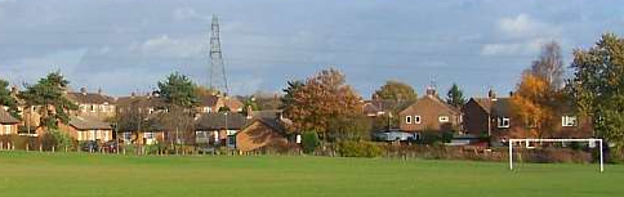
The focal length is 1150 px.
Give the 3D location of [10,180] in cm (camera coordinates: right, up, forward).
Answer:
(-1011, -277, 3850)

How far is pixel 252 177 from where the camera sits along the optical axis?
141 feet

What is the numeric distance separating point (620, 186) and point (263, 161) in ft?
104

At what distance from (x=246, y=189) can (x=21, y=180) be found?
9875 mm

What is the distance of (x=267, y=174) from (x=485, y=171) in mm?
10827

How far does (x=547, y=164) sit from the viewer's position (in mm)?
68638

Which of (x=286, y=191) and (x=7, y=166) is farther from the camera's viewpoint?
(x=7, y=166)

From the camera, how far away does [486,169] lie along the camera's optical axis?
55565mm

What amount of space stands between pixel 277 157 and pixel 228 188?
1643 inches

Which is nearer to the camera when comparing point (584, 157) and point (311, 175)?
point (311, 175)

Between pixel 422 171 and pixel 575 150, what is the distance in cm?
3054

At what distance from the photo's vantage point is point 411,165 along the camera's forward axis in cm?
6165

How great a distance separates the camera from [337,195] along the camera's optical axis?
29927 millimetres

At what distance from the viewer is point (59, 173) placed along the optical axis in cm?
4681

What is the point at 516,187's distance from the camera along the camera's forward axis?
35.3 meters

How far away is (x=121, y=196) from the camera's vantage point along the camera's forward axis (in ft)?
95.9

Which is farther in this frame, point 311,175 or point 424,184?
point 311,175

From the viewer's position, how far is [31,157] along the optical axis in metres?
69.1

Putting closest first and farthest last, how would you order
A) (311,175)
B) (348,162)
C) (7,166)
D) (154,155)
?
(311,175) → (7,166) → (348,162) → (154,155)

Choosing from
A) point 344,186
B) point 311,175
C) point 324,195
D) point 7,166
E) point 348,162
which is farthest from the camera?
point 348,162

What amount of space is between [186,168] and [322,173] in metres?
9.04

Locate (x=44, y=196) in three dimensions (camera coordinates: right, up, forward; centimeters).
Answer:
(-679, -249, 2907)

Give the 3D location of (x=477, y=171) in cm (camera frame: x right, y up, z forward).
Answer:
(737, -327, 5100)
